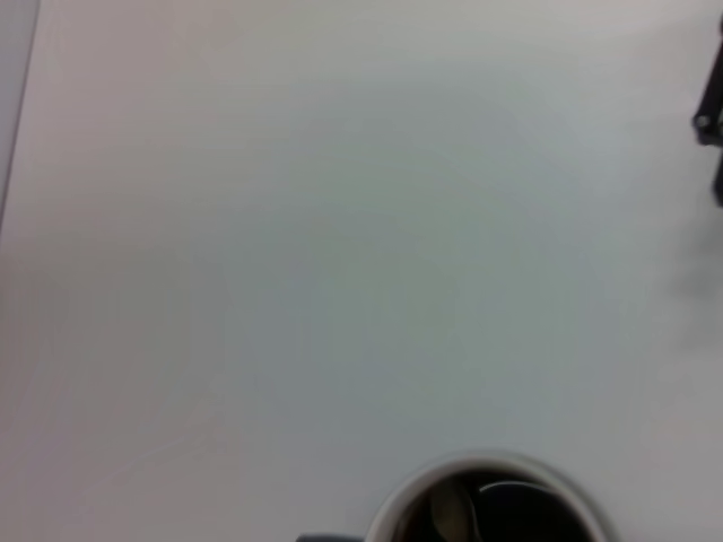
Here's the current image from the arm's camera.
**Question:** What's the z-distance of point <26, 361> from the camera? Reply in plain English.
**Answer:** Point <26, 361> sits about 39.8 cm away.

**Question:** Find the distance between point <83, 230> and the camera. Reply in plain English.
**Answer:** Roughly 42.1 cm.

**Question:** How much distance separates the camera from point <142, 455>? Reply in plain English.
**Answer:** 35.6 cm, roughly.

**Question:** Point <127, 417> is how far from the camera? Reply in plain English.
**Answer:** Roughly 36.7 cm.

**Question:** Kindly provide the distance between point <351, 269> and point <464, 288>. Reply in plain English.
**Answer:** Roughly 6.0 cm in a straight line.

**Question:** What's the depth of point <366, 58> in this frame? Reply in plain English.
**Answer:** About 40.6 cm.

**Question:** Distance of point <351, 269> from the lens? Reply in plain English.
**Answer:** Estimated at 35.8 cm.

